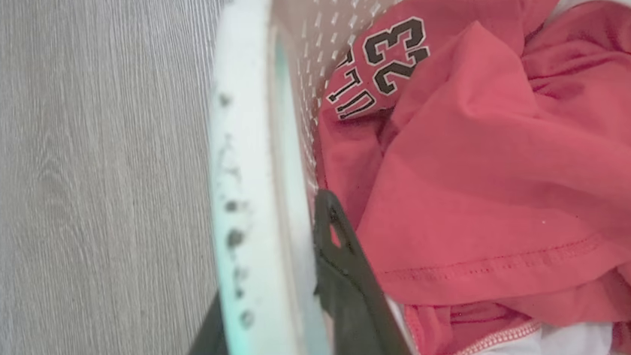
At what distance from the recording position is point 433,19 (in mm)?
165

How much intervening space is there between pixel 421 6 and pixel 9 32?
0.435 metres

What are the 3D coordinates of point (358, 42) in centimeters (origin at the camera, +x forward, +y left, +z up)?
(16.8, -2.0, 6.4)

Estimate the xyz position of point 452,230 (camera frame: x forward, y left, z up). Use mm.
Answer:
(144, -53, -20)

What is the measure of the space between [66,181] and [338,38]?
13.30 inches

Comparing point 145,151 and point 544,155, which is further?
point 145,151

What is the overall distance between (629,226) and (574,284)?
31mm

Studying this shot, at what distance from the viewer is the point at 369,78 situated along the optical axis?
0.572ft

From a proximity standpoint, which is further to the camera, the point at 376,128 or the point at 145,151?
the point at 145,151

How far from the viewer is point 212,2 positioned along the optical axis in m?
0.386

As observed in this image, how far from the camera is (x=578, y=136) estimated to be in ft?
0.425

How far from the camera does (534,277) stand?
14.1cm

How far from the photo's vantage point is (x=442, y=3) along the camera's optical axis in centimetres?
16.2

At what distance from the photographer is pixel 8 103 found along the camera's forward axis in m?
0.363

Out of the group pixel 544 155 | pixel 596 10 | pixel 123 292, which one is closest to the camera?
pixel 544 155

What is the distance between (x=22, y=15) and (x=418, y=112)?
1.468 ft

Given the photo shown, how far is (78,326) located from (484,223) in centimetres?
38.8

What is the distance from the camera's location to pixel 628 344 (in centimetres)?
17.1

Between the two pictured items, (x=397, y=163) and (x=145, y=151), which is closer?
(x=397, y=163)

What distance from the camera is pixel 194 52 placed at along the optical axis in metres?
0.380

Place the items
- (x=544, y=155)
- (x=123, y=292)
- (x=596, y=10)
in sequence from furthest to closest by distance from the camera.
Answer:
(x=123, y=292) > (x=596, y=10) > (x=544, y=155)

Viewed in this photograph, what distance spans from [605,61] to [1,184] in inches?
19.64

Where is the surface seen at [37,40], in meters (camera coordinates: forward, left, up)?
(0.368, 0.296, 0.145)
